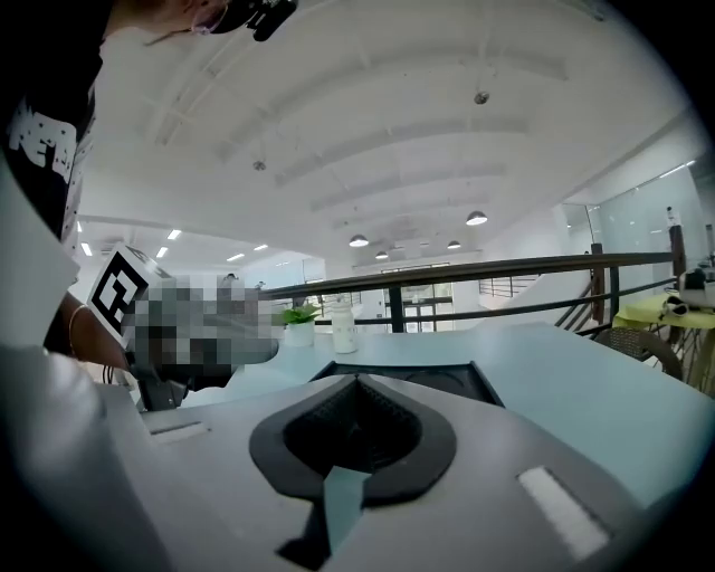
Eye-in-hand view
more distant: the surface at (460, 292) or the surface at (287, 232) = surface at (460, 292)
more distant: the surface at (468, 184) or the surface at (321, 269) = surface at (321, 269)
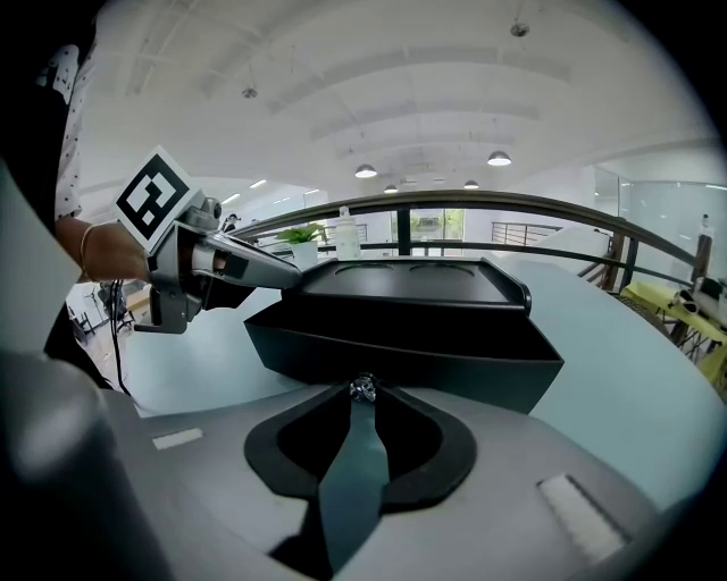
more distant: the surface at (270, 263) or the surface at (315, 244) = surface at (315, 244)
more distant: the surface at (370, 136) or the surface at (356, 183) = surface at (356, 183)
